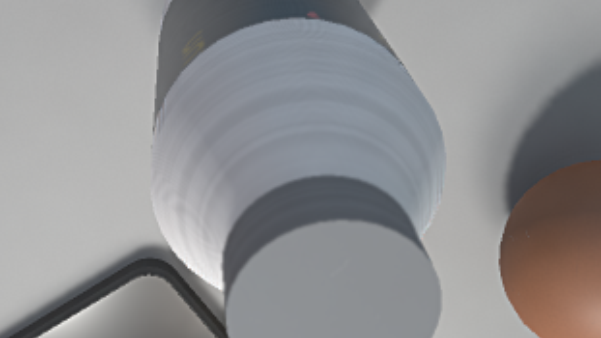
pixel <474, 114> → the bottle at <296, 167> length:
135 mm
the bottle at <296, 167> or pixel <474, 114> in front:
the bottle at <296, 167>
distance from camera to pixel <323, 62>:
136 mm
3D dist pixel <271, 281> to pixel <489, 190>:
161 mm
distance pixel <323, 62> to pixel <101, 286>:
144 mm
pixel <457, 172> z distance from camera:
256 mm
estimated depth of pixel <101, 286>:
253 mm
